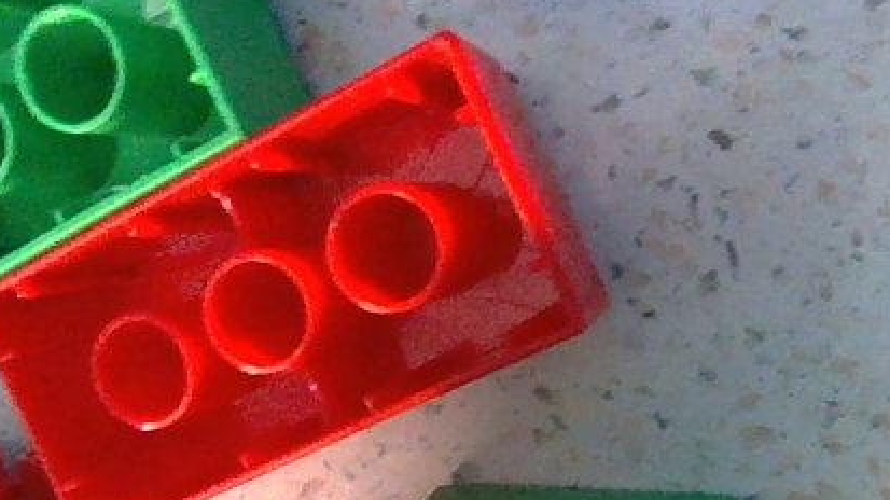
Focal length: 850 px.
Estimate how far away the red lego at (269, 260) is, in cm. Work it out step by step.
True size ≈ 3.1 cm
Edge pixels: (220, 156), (351, 432)
Size in pixels = √((351 - 220)² + (432 - 156)²) = 306 px
Distance from the camera = focal length · true size / size in pixels = 850 · 3.1 / 306 = 8.6 cm
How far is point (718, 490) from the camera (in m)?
0.104
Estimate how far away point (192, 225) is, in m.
0.094
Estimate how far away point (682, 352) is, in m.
0.102
